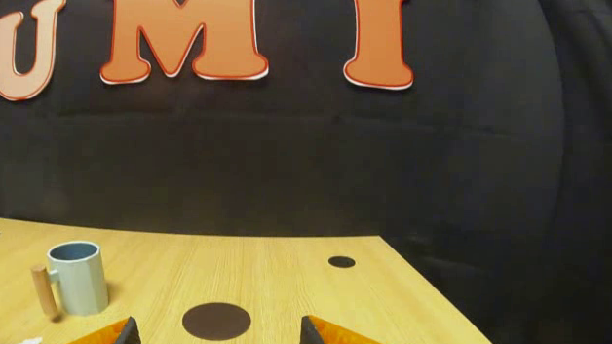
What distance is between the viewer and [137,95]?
545 mm

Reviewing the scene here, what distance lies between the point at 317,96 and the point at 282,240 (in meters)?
0.323

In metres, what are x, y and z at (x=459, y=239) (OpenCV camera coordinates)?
(0.376, 0.167, 0.665)

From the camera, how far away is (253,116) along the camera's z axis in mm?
573

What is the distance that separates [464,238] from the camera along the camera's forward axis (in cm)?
66.5

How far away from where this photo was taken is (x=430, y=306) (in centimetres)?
38.5

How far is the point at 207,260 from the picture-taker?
48.8cm

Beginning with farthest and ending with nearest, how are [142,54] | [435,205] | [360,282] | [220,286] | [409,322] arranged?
[435,205] > [142,54] > [360,282] > [220,286] > [409,322]

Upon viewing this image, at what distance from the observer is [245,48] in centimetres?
53.4

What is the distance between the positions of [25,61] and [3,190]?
0.419 meters

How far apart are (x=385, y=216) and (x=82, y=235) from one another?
0.652 metres

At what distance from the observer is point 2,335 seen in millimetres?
175

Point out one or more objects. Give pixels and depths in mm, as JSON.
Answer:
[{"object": "dark coaster", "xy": [216, 321], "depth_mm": 324}]

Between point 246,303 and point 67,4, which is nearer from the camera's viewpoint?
point 246,303

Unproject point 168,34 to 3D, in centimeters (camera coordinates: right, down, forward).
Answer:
(-24.8, -31.3, 51.5)

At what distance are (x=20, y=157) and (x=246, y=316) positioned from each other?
0.717 meters

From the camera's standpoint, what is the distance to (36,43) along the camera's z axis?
482 mm

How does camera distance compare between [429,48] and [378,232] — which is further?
[378,232]
